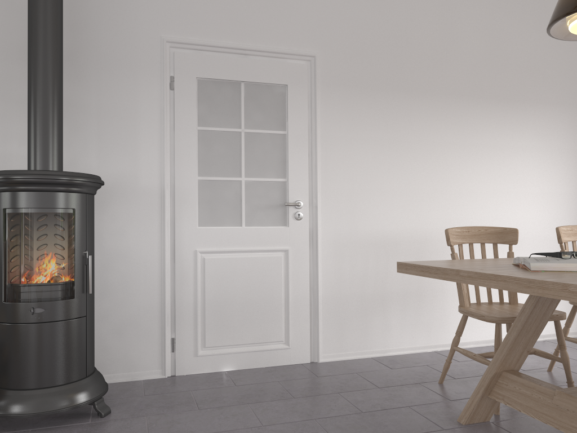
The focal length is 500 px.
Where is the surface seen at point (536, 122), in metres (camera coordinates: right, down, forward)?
(1.96, -0.74, 3.95)

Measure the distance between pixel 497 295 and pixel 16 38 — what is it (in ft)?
12.0

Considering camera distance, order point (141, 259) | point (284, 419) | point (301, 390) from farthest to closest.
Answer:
point (141, 259) → point (301, 390) → point (284, 419)

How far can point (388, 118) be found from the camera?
3.55 metres

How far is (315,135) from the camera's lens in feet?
11.1

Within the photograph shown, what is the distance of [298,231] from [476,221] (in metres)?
1.41

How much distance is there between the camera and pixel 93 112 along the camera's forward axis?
295cm

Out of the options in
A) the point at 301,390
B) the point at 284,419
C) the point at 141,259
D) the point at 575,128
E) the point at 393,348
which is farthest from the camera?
the point at 575,128

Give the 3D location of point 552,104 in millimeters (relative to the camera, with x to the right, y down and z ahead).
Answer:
(2112, -895, 3998)

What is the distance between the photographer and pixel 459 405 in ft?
8.26

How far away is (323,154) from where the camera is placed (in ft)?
11.1

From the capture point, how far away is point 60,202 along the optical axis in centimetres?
235

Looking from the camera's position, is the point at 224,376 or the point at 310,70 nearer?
the point at 224,376

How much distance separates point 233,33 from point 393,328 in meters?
2.27

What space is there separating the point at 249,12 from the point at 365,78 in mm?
904

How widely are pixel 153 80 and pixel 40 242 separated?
1.25 metres

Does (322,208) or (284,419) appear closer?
(284,419)

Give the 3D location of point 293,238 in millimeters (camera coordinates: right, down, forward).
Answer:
(32, 144, 3315)

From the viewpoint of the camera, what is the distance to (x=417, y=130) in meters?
3.61

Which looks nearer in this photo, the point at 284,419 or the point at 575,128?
the point at 284,419

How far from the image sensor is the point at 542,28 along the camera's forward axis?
3982mm

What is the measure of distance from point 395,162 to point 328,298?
1.07 meters

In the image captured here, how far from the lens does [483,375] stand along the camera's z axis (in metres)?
2.28
